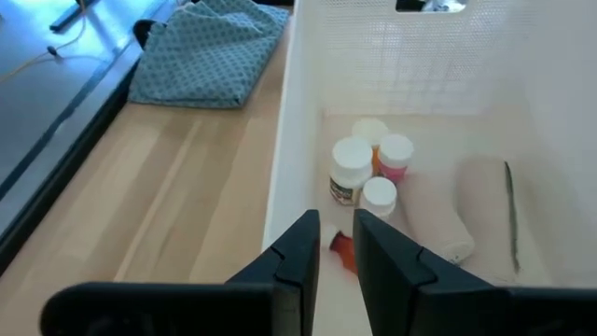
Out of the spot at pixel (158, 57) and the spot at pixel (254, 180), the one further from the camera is the spot at pixel (158, 57).
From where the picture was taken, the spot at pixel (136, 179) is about 45 cm away.
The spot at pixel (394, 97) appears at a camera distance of 45 cm.
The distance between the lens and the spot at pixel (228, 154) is 47 cm.
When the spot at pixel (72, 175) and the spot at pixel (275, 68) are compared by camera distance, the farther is the spot at pixel (275, 68).
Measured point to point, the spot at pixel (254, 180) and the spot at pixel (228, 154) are 7 cm apart.
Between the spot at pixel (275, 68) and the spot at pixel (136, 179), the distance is 31 cm.
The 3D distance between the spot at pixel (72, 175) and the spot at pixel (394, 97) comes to 50 cm.
